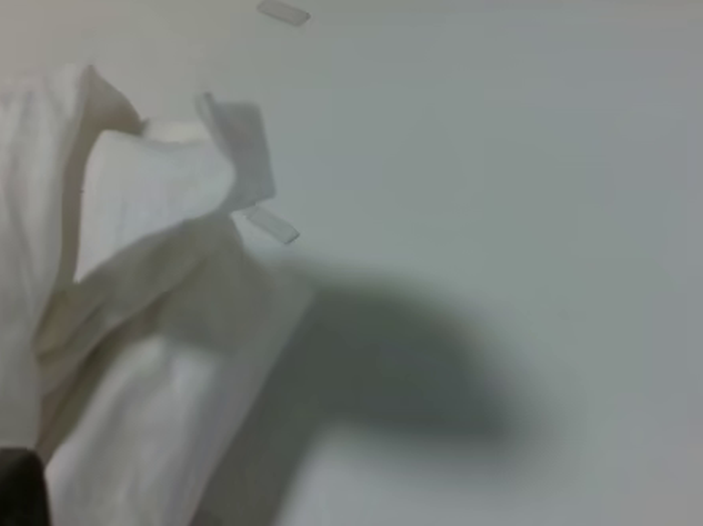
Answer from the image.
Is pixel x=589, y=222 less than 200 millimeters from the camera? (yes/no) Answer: no
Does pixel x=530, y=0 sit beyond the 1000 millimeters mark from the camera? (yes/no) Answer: no
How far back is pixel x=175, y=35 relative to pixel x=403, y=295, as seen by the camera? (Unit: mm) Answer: 116 millimeters
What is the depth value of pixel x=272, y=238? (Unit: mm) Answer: 445 millimeters
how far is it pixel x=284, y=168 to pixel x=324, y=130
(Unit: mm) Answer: 30 millimeters
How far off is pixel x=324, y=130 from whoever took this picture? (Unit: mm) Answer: 480 millimeters
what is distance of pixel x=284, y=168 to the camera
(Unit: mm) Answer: 469 millimeters
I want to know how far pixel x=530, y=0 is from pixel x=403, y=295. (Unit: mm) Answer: 197 millimeters
